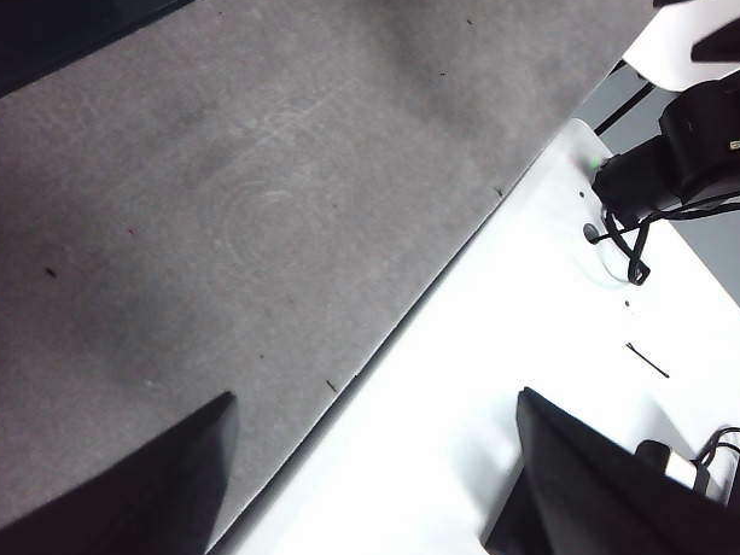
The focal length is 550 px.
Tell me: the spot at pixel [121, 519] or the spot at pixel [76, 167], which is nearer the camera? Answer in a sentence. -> Looking at the spot at pixel [121, 519] and the spot at pixel [76, 167], the camera sits closer to the spot at pixel [121, 519].
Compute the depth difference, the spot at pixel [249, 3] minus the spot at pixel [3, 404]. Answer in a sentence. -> Taking the spot at pixel [3, 404] as the reference, the spot at pixel [249, 3] is farther away by 4.9 in.
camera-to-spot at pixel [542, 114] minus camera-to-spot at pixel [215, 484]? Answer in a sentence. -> Measured from the camera, the spot at pixel [542, 114] sits behind the spot at pixel [215, 484] by 15.4 in.
